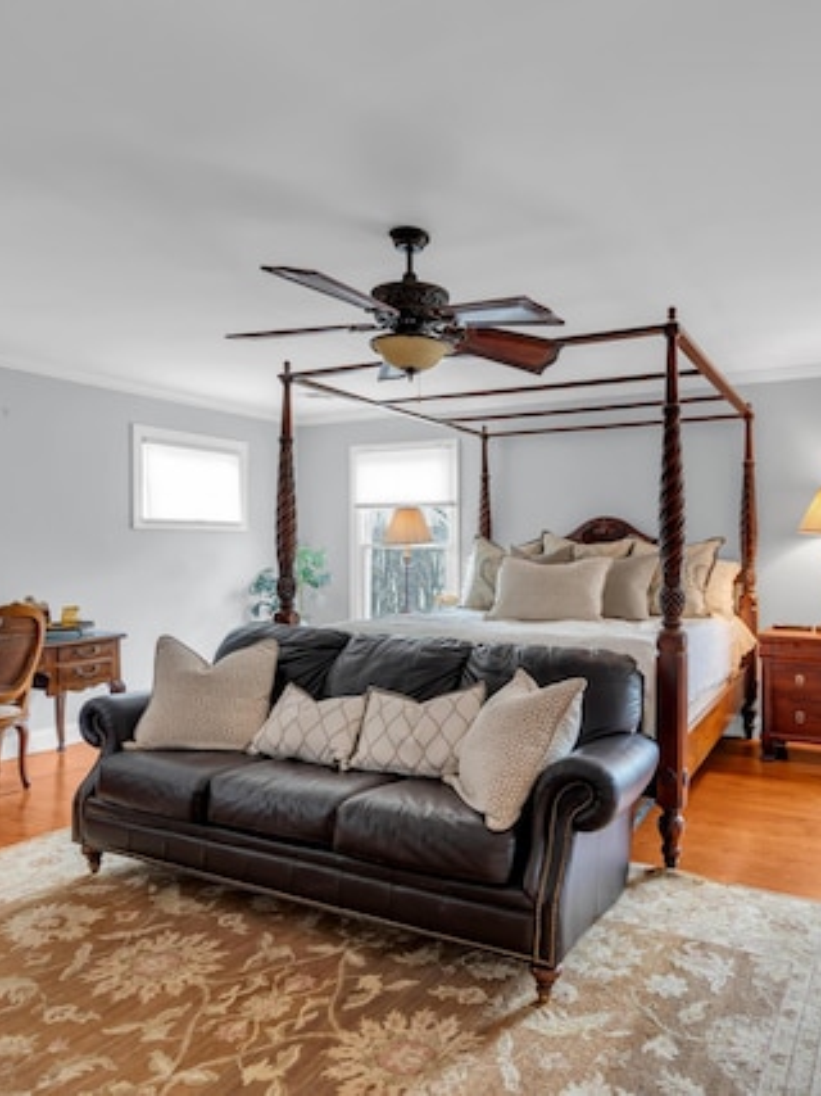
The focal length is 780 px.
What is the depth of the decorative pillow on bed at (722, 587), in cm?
478.7
